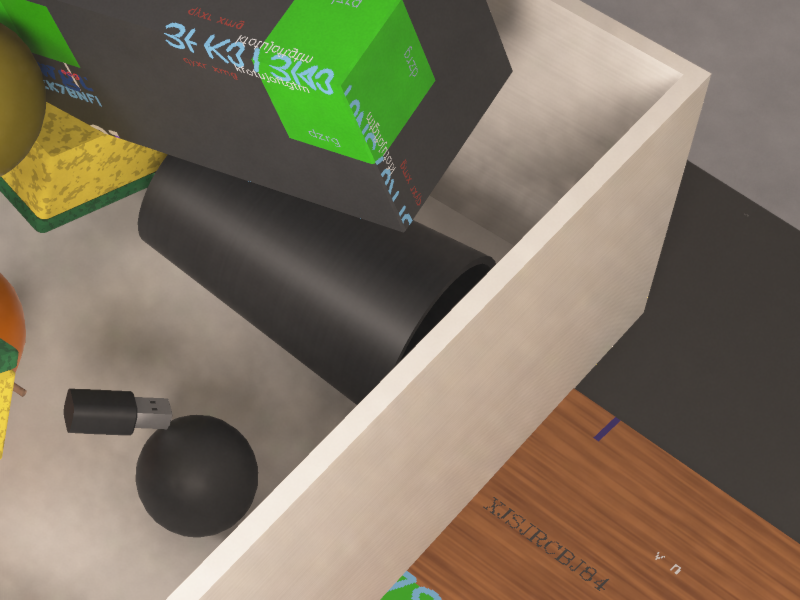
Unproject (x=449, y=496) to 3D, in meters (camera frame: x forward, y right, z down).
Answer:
(0.930, 0.016, 0.065)

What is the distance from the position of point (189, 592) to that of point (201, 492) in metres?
0.132

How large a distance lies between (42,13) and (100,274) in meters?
0.125

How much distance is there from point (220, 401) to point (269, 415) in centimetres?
1.8

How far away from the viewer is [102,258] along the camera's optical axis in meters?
1.004

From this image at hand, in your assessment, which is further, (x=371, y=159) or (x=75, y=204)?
(x=75, y=204)

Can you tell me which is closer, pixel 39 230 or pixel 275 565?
pixel 275 565

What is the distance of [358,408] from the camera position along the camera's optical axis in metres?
0.821

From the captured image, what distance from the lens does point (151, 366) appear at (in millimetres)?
974

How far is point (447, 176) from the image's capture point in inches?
40.65

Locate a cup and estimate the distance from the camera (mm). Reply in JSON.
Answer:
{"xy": [309, 270], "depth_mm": 937}

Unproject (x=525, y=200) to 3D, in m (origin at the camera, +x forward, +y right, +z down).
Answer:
(1.015, 0.045, -0.036)

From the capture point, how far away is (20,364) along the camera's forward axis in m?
0.967

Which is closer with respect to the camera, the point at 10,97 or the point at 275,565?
the point at 275,565

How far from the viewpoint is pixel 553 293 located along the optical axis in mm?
910

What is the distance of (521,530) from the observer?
37.38 inches

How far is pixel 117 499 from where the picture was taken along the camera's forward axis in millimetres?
934
